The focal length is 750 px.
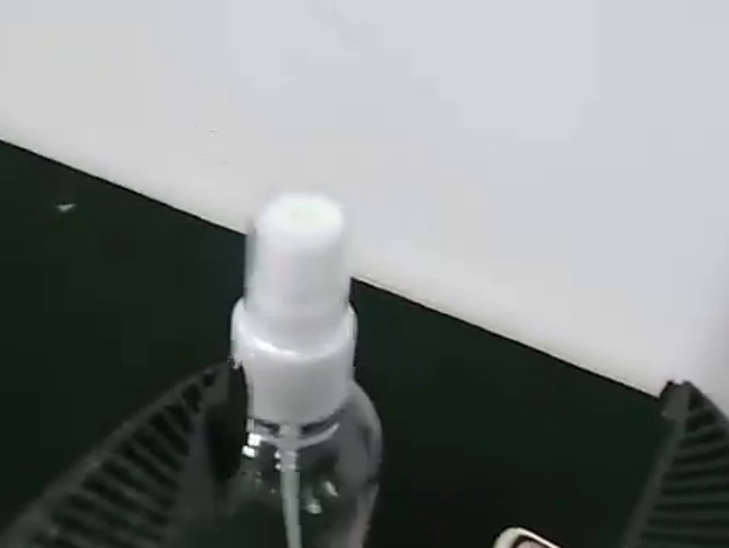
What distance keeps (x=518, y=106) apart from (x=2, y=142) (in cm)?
25.9

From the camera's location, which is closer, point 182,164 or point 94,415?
point 94,415

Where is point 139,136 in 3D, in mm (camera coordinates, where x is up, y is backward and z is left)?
(68, -361, 111)

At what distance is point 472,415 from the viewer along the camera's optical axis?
0.270 m

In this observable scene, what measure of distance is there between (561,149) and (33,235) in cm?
22.3

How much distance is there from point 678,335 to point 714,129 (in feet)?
0.275

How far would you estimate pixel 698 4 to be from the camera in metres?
0.248

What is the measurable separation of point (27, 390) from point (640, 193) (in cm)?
23.2

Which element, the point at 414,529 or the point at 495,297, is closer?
the point at 414,529

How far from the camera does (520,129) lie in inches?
11.38

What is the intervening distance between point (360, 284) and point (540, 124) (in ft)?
0.317

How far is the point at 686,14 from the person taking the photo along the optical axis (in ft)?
0.823

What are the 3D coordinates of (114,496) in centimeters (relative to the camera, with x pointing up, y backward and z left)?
(-2.8, -9.5, 3.2)

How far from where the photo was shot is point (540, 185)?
0.296m

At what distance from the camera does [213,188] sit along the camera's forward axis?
358 mm

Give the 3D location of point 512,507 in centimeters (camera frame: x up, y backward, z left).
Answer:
(-7.4, -24.4, -4.7)

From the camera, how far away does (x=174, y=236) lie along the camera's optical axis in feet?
1.067

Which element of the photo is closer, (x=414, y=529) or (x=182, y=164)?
(x=414, y=529)

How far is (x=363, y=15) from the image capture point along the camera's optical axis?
289mm

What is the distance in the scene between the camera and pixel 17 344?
0.271 metres

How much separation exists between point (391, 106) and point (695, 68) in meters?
0.110
